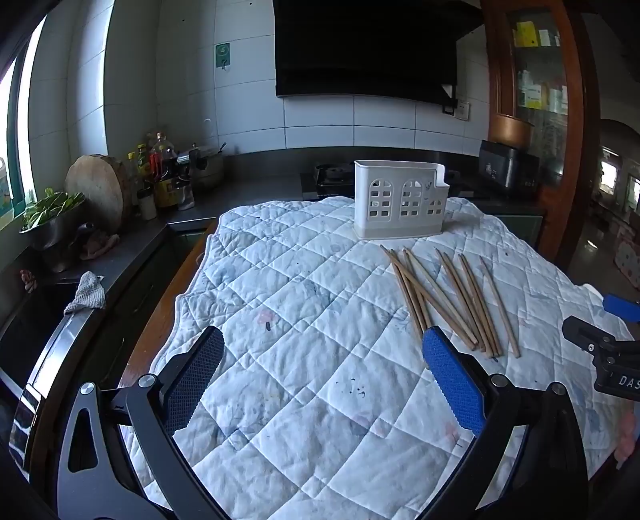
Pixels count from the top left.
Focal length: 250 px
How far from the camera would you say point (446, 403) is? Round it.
0.18 metres
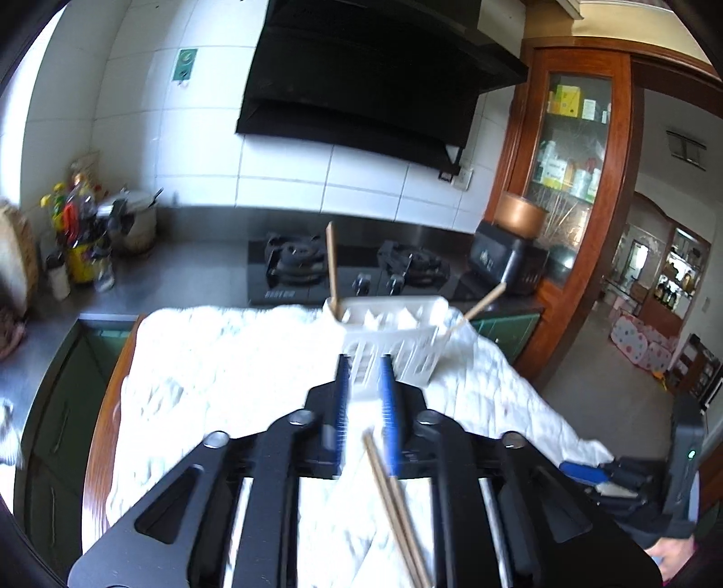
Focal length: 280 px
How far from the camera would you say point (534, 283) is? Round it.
1.00 metres
